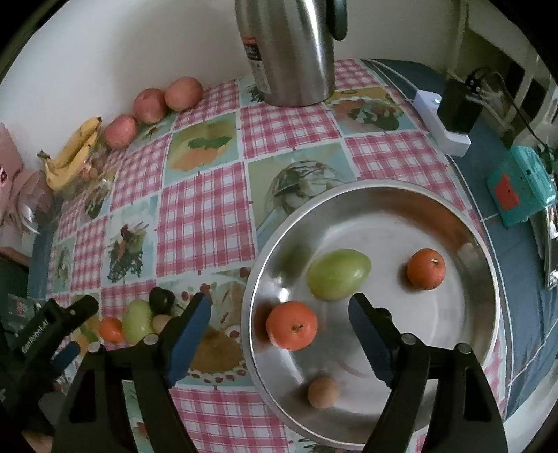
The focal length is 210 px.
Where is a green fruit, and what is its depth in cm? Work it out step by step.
Location: (337, 274)
Edge pixels: (307, 286), (371, 262)
Apparent size = √((371 − 307)² + (286 − 262)²) = 68 px
True size ≈ 5.4 cm
Distance from the camera = focal length × true size / apparent size = 210 × 5.4 / 68 = 16.7 cm
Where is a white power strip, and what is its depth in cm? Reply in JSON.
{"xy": [443, 128], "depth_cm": 18.8}
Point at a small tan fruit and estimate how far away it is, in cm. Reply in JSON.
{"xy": [322, 392], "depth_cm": 13.4}
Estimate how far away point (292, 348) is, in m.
0.15
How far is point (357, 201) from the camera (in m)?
0.18
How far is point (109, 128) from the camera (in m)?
0.29
